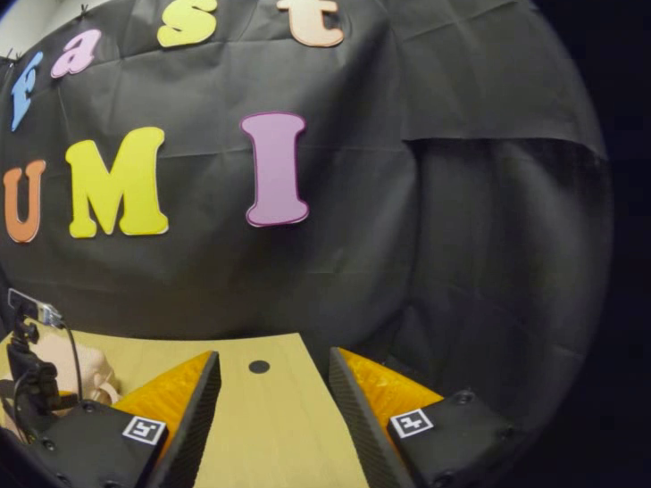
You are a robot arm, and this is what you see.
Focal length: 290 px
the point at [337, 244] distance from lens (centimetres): 84.5
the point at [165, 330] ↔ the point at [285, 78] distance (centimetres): 90.8
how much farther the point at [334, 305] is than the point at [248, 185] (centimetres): 15.6
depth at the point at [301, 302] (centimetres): 84.3
